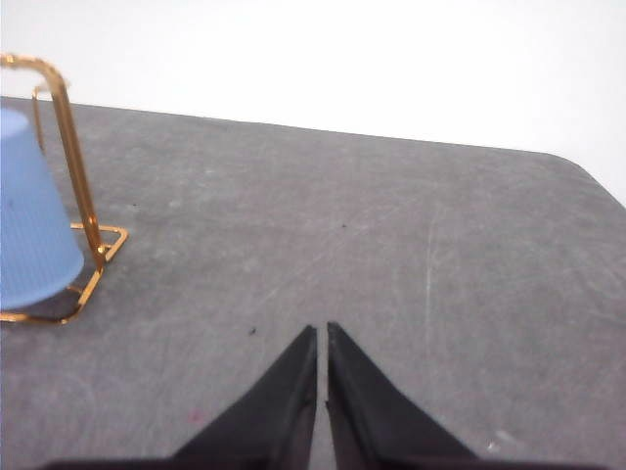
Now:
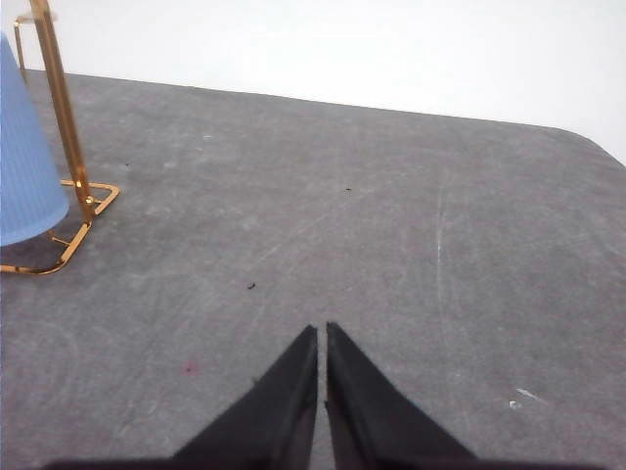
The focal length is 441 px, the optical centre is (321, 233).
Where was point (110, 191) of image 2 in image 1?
[119, 234]
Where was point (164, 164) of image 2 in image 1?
[170, 204]
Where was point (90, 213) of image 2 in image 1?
[101, 261]
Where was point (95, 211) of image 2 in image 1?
[106, 257]
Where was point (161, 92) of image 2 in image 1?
[165, 123]
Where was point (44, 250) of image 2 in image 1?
[60, 298]
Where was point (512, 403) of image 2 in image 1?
[490, 448]
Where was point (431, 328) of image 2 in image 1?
[419, 372]
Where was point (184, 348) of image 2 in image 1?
[191, 396]
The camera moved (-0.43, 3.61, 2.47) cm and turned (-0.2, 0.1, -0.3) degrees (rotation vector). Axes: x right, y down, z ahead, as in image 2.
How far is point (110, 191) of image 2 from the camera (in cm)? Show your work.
Same point in image 1: (119, 234)
Lens distortion: small
Corrected for the turn = (119, 234) rotated by (0.2, -0.1, 0.3) degrees = (118, 231)
Disparity in y = 231 - 191 = 40 px
Pixels from centre = 231 - 233 = -2 px
Depth = (focal length · move down - pixels from centre · move ahead) / disparity = (441 · 3.61 - (-2) · 2.47) / 40 = (1592.01 - (-4.94)) / 40 = 1596.95 / 40 = 39.9 cm
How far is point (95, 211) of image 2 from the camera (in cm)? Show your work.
Same point in image 1: (106, 257)
Lens distortion: small
Corrected for the turn = (106, 257) rotated by (0.2, -0.1, 0.3) degrees = (105, 254)
Disparity in y = 254 - 211 = 43 px
Pixels from centre = 254 - 233 = 21 px
Depth = (focal length · move down - pixels from centre · move ahead) / disparity = (441 · 3.61 - 21 · 2.47) / 43 = (1592.01 - 51.87) / 43 = 1540.14 / 43 = 35.8 cm
